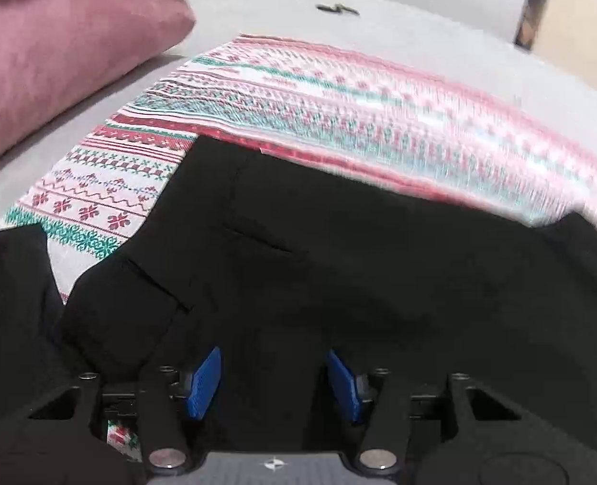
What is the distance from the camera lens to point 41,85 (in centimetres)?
24.6

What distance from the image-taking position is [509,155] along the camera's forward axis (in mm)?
344

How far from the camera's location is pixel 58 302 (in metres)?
0.157

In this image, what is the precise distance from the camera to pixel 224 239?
19.0 centimetres

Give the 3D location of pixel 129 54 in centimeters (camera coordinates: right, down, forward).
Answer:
(-18.5, -21.9, 33.0)

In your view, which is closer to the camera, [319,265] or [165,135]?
[319,265]

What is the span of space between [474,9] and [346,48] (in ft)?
5.293

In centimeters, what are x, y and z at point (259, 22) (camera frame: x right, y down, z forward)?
(-6.6, -42.5, 58.8)

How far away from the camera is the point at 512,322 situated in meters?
0.188

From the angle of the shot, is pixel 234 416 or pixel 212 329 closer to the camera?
pixel 234 416

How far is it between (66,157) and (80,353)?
0.696 ft

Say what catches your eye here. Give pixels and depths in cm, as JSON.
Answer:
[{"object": "pink pillow", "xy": [21, 70], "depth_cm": 21.9}, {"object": "grey bed", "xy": [332, 22], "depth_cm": 64.5}]

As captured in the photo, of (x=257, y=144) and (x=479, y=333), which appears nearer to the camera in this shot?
(x=479, y=333)

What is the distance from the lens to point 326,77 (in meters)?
0.410

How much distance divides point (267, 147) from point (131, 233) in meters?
0.134

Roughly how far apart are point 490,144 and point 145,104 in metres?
0.380

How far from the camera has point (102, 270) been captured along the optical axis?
158mm

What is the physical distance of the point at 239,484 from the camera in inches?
1.97
